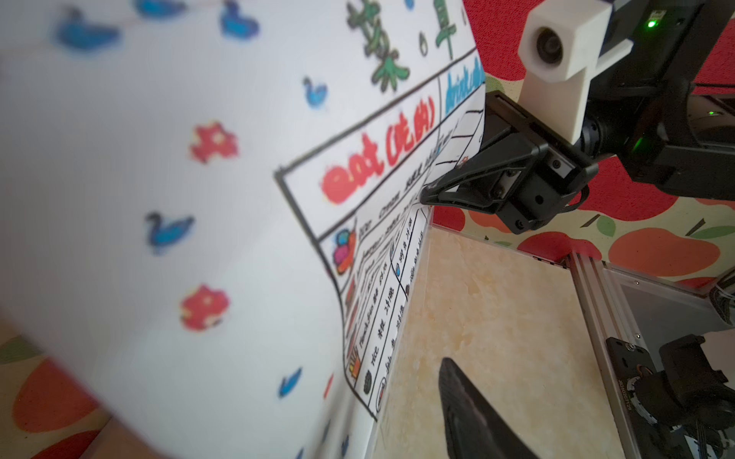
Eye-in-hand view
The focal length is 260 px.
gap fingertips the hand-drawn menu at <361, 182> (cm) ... 6.8
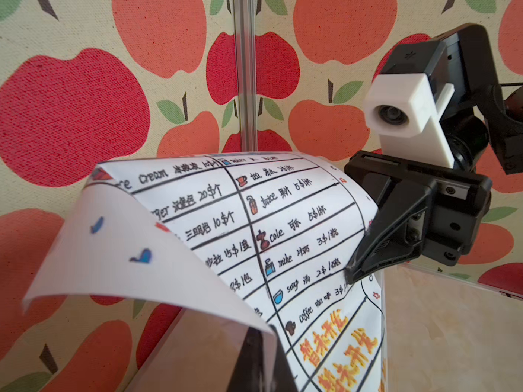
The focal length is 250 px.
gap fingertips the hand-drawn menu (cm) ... 5.3
